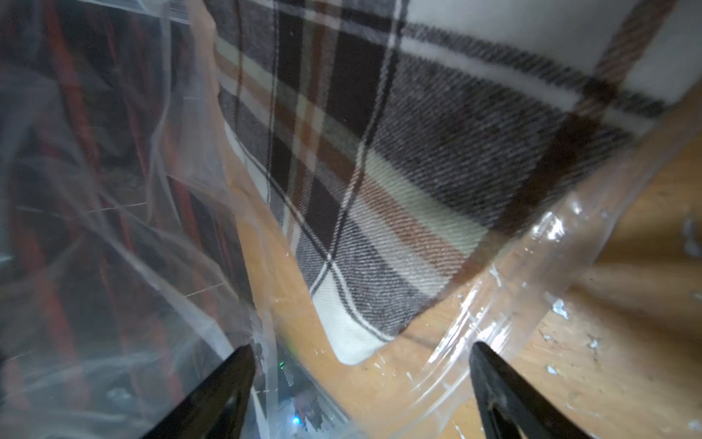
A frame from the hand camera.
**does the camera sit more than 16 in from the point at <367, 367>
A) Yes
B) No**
B

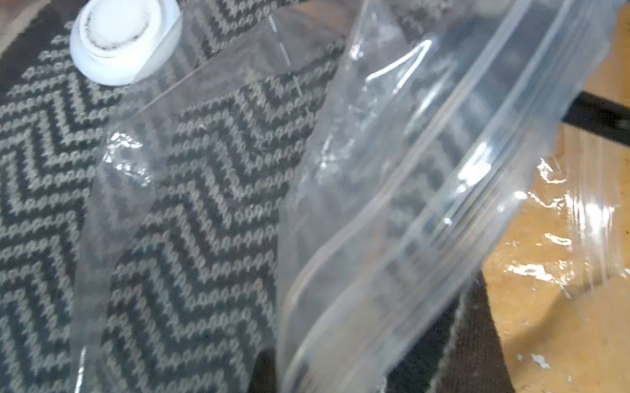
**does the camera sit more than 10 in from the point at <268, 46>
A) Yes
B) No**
B

